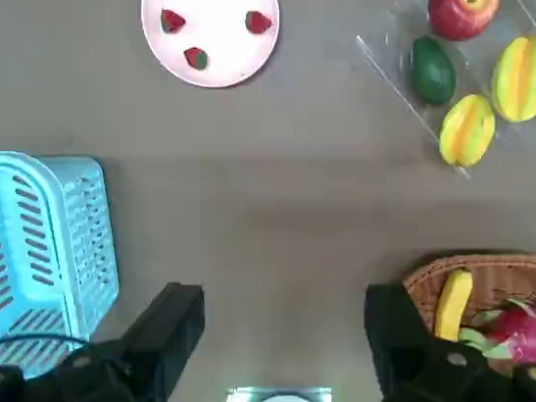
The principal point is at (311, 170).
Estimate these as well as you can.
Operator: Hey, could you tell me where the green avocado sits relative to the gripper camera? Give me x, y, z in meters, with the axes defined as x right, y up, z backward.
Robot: (0.163, 0.136, -0.510)
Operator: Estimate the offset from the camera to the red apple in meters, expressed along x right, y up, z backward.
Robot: (0.169, 0.187, -0.418)
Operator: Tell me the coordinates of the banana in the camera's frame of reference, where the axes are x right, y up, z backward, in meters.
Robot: (0.230, -0.220, -0.622)
